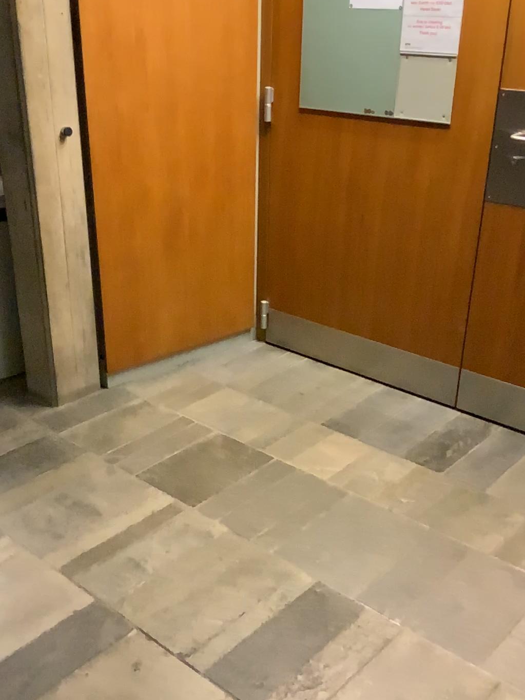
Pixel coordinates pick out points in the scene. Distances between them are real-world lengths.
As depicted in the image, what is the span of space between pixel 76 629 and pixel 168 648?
0.24 meters

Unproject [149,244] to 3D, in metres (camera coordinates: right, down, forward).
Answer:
(-0.43, -0.40, 3.11)

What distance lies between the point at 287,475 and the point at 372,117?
1.31 m

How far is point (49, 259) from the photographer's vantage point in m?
2.87

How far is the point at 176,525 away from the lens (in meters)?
2.38

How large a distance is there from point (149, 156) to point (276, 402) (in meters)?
1.03

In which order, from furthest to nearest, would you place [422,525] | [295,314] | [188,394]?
1. [295,314]
2. [188,394]
3. [422,525]

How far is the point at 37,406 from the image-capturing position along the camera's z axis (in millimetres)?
3029

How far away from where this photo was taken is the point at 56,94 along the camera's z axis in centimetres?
268

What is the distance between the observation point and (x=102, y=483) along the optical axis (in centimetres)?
256

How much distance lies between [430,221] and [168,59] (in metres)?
1.10

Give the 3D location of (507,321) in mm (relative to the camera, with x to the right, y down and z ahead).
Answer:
(837, -96, 2830)

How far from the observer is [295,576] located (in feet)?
7.16

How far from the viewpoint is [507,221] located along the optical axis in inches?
108

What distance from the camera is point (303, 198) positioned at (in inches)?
128

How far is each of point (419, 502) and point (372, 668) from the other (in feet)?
2.37

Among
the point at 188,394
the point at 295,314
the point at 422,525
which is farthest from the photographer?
the point at 295,314

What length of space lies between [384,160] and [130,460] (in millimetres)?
1397

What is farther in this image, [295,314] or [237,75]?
[295,314]

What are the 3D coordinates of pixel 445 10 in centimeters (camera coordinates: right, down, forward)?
(58, -108, 264)

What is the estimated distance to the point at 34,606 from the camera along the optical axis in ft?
6.68
